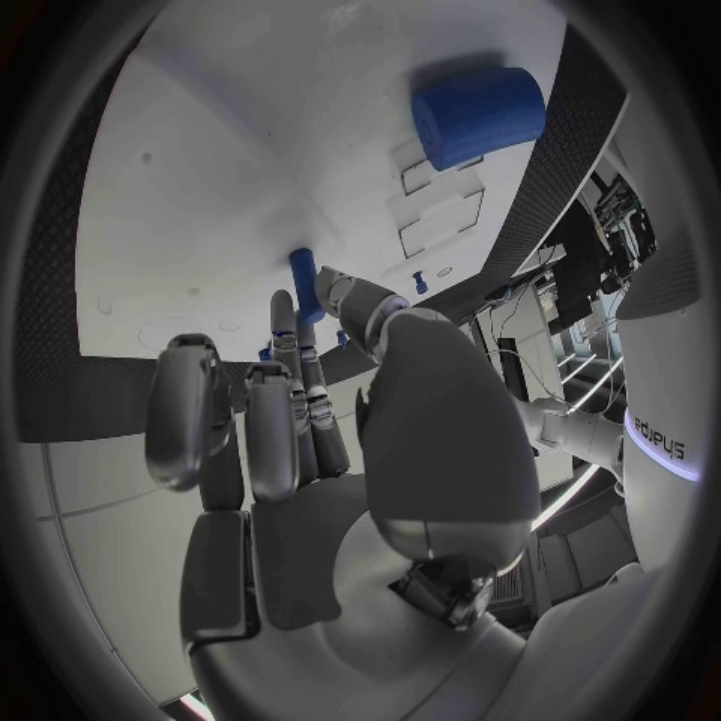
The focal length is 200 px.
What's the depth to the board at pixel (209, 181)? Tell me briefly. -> About 6.8cm.
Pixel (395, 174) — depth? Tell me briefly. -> Roughly 10.7cm from the viewpoint.
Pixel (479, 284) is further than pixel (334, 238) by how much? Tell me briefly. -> Pixel (479, 284) is 27.5cm farther back.
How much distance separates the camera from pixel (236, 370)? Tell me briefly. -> Estimated at 33.2cm.
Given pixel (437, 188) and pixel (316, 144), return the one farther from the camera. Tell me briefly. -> Probably pixel (437, 188).
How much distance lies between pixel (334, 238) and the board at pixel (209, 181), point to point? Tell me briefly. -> ~9.2cm
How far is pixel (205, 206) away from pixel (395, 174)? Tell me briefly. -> ~11.3cm
